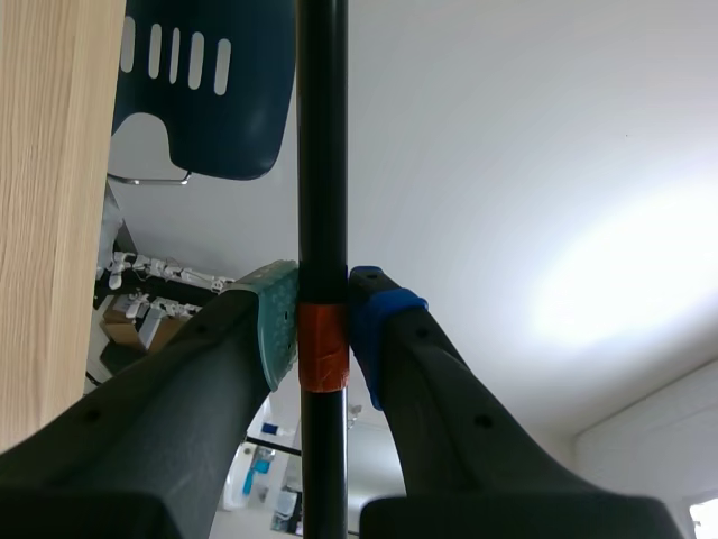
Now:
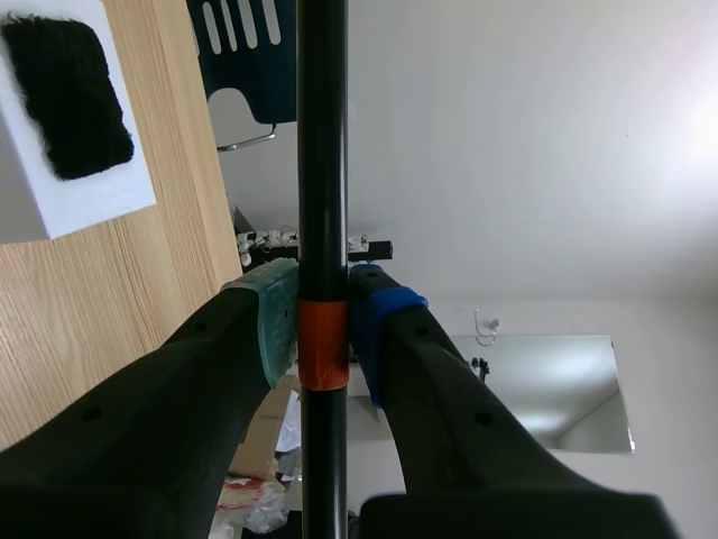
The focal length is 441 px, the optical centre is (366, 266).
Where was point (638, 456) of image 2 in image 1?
out of view
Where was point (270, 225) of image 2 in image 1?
[156, 253]
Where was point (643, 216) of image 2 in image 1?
[513, 348]
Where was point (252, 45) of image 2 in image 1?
[194, 86]
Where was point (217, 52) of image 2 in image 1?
[152, 76]
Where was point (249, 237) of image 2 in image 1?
[127, 259]
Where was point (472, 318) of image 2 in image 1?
hidden
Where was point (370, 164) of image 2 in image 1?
[281, 228]
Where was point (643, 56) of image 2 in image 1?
[546, 219]
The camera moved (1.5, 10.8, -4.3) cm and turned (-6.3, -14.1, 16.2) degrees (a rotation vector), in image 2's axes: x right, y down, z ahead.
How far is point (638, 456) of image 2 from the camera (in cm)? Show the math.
In image 1: out of view, so can't triangulate
Depth by eye: about 208.2 cm
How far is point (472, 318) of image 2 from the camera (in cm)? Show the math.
In image 1: hidden, so can't triangulate
Depth by eye: about 256.0 cm
